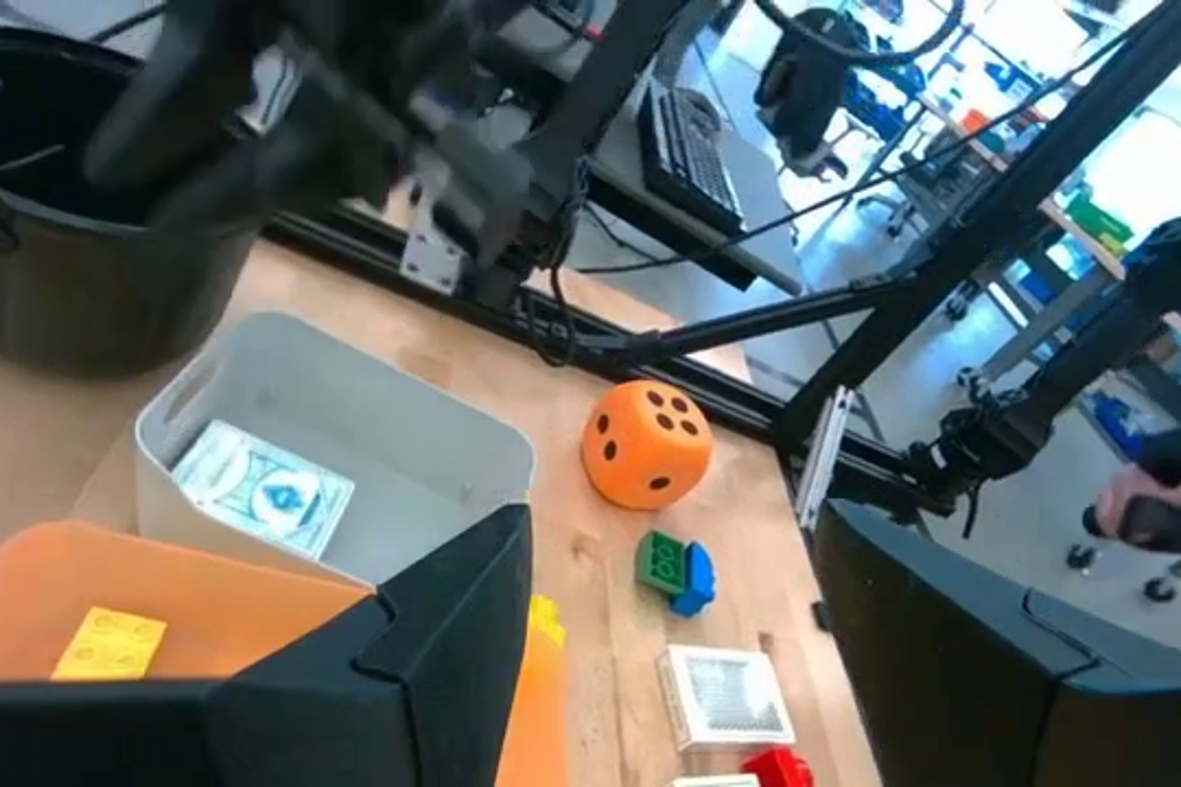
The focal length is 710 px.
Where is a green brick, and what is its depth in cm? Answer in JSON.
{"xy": [659, 567], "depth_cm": 53.5}
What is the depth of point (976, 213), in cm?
62.2
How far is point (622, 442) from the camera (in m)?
0.566
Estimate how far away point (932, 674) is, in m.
0.074
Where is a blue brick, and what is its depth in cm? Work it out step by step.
Pixel: (690, 602)
Edges: (687, 617), (705, 552)
Span in the image = √((705 − 687)² + (617 − 552)²) = 67 px
Physical span ≈ 5.1 cm
Distance = focal length × physical span / span in the image = 710 × 5.1 / 67 = 54.0 cm
